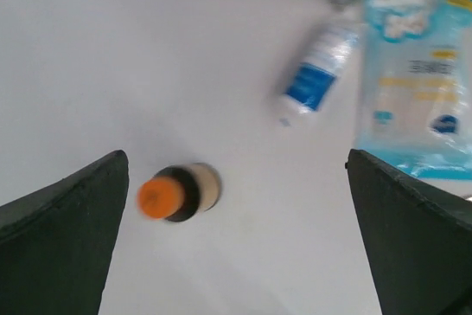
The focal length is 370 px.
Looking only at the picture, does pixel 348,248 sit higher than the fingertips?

No.

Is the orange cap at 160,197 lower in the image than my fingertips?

Yes.

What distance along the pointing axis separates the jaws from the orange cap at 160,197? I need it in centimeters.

4 centimeters.

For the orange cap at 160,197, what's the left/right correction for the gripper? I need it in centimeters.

6 centimeters to the left.

